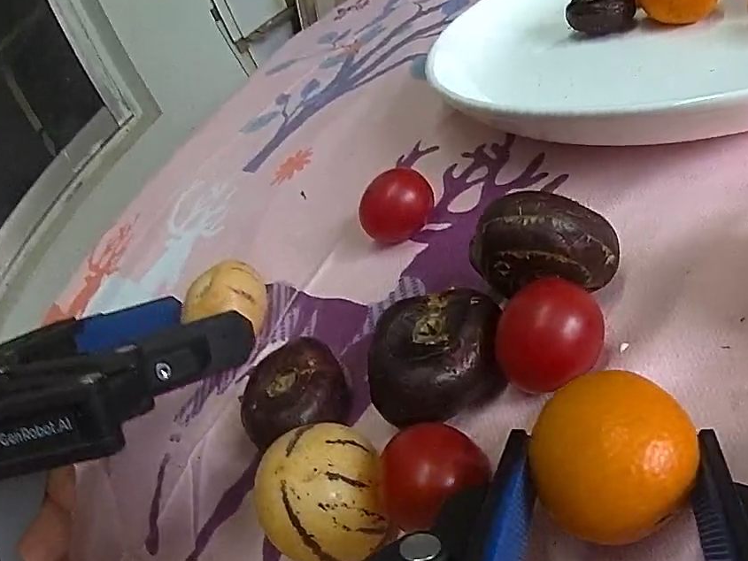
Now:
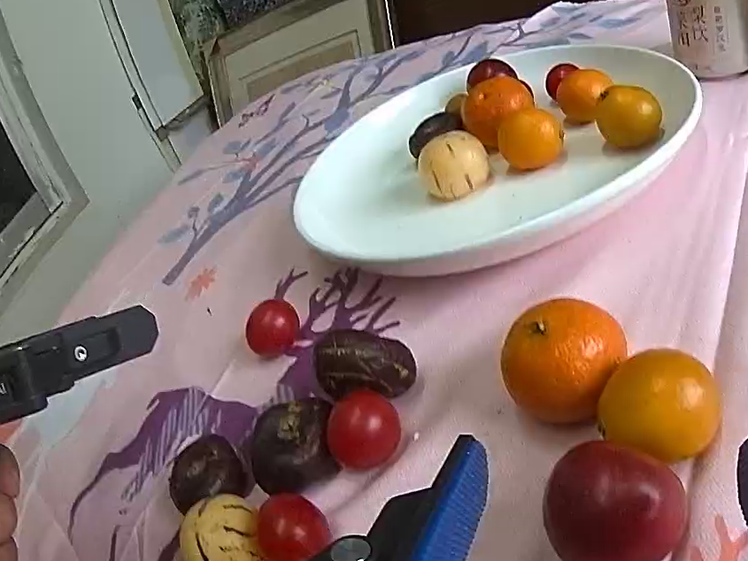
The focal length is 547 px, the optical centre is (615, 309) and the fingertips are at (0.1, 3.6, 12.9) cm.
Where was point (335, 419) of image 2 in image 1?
[510, 318]
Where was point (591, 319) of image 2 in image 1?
out of view
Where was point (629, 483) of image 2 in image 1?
out of view
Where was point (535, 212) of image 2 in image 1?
out of view
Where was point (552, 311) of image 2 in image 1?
out of view
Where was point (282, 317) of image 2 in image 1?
[412, 190]
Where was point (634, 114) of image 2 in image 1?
out of view
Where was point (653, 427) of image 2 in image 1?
out of view
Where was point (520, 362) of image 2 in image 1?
out of view
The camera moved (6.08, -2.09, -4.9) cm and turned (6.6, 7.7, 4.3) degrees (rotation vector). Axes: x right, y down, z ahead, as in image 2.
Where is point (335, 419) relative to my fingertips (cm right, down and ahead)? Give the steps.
In image 1: (510, 318)
Lens distortion: too large to triangulate
Depth ≈ 18.2 cm
Right of the camera ≈ -10.5 cm
Down from the camera ≈ 4.1 cm
Offset = (right, down, depth) − fingertips = (-10.5, 4.1, 18.2) − (0.1, 3.6, 12.9) = (-10.6, 0.5, 5.3) cm
Would closing now pinch that exact spot? no
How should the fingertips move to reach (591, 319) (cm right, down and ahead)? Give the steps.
In image 1: out of view, so can't triangulate
Depth ≈ 18.4 cm
Right of the camera = (x − centre x) × depth / focal length = (591 − 615) × 18.4 / 547 = -0.8 cm
Down from the camera = (y − centre y) × depth / focal length = (319 − 309) × 18.4 / 547 = 0.3 cm
Offset = (right, down, depth) − fingertips = (-0.8, 0.3, 18.4) − (0.1, 3.6, 12.9) = (-0.9, -3.3, 5.5) cm
Would closing now pinch that exact spot? no
